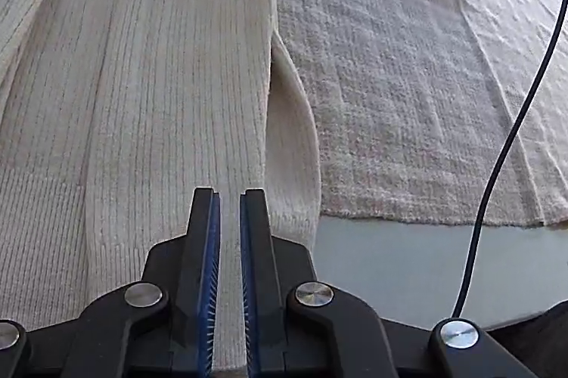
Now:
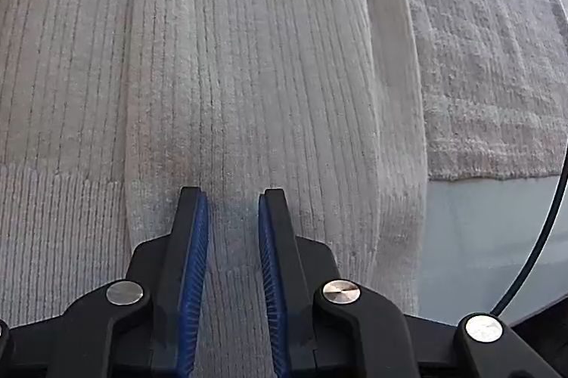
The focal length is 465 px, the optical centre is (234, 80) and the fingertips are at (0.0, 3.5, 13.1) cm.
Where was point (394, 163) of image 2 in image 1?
[284, 196]
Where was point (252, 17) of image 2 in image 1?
[181, 89]
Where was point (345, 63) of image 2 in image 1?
[243, 121]
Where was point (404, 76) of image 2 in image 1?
[301, 136]
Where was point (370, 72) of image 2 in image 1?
[261, 128]
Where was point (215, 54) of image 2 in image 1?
[152, 112]
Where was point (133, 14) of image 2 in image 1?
[100, 83]
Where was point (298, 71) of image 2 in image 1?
[209, 126]
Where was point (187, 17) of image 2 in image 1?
[134, 87]
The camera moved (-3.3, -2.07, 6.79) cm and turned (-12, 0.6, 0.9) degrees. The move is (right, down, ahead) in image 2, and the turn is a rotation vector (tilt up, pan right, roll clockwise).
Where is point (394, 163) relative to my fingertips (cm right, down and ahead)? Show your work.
Match in image 1: (284, 196)
Lens distortion: small
With the camera's turn undone = (284, 196) rotated by (12, -0.6, -0.9) degrees = (279, 96)
Parallax in x = 279 − 394 = -115 px
Pixels from centre = 279 − 234 = 45 px
Depth = (focal length × move right − pixels from centre × move ahead) / parallax = (465 × (-3.3) − 45 × 6.79) / (-115) = (-1534.5 − 305.55) / (-115) = -1840.05 / (-115) = 16.0 cm
Right of the camera ≈ 5.8 cm
Down from the camera ≈ 3.0 cm
Offset = (right, down, depth) − fingertips = (5.8, 3.0, 16.0) − (0.0, 3.5, 13.1) = (5.8, -0.5, 2.9) cm
Would closing now pinch that exact spot? no
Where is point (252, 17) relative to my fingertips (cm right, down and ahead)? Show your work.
Match in image 1: (181, 89)
Lens distortion: small
With the camera's turn undone = (181, 89) rotated by (12, -0.6, -0.9) degrees = (174, -9)
Parallax in x = 174 − 252 = -78 px
Pixels from centre = 174 − 234 = -60 px
Depth = (focal length × move right − pixels from centre × move ahead) / parallax = (465 × (-3.3) − (-60) × 6.79) / (-78) = (-1534.5 − (-407.4)) / (-78) = -1127.1 / (-78) = 14.4 cm
Right of the camera = (x − centre x) × depth / focal length = (252 − 234) × 14.4 / 465 = 0.6 cm
Down from the camera = (y − centre y) × depth / focal length = (17 − 80) × 14.4 / 465 = -2.0 cm
Offset = (right, down, depth) − fingertips = (0.6, -2.0, 14.4) − (0.0, 3.5, 13.1) = (0.6, -5.5, 1.3) cm
Would closing now pinch that exact spot? no
